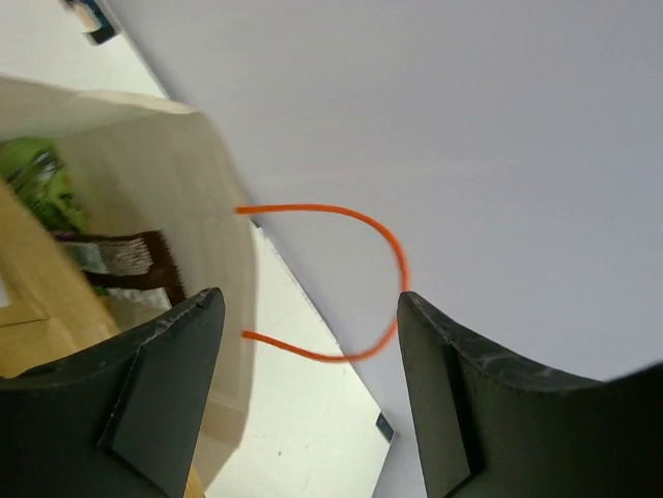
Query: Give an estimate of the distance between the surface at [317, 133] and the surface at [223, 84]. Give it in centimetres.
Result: roughly 12.0 centimetres
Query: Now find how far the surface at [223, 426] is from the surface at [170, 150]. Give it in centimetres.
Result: That's roughly 16.1 centimetres.
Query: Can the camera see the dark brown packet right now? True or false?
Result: true
